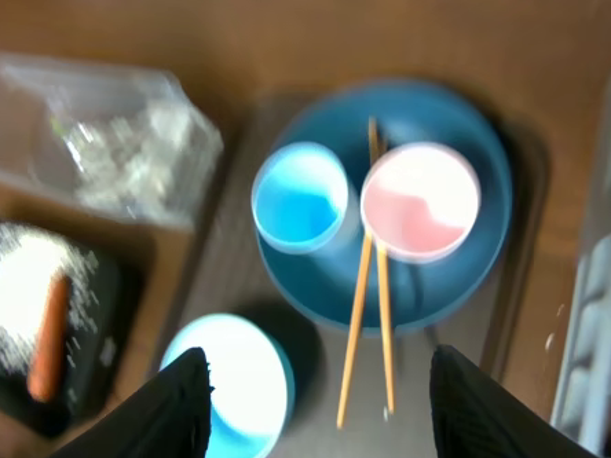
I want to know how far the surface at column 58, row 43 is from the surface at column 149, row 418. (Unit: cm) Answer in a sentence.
The real-world distance between the surface at column 58, row 43 and the surface at column 149, row 418 is approximately 71.6 cm.
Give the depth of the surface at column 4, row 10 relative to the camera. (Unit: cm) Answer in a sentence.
The depth of the surface at column 4, row 10 is 70.0 cm.
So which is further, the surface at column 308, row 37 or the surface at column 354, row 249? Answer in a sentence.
Of the surface at column 308, row 37 and the surface at column 354, row 249, the one with the larger depth is the surface at column 308, row 37.
